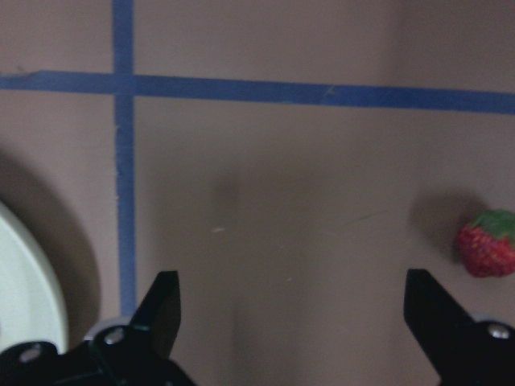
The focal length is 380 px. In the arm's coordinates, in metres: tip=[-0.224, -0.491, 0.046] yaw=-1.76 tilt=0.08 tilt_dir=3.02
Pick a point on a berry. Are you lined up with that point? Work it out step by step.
Berry: at (486, 245)
Spot straight below the gripper: (286, 238)
Gap right in the picture ~ 0.094 m
Gap up in the picture ~ 0.005 m
Picture right, in the arm's axes = (cos(yaw), sin(yaw)) = (cos(-1.76), sin(-1.76)) = (-0.188, -0.982)
Picture up, in the arm's axes = (-sin(yaw), cos(yaw)) = (0.982, -0.188)
Move = gap right * picture right + gap up * picture up = 0.094 * (-0.188, -0.982) + 0.005 * (0.982, -0.188) = (-0.013, -0.093) m
Target = tip + move = (-0.224, -0.491) + (-0.013, -0.093) = (-0.237, -0.584) m
Distance to move = sqrt((-0.013)**2 + (-0.093)**2) = 0.094 m
Lined up (within 0.02 m)? 0.094 >= 0.02, so no
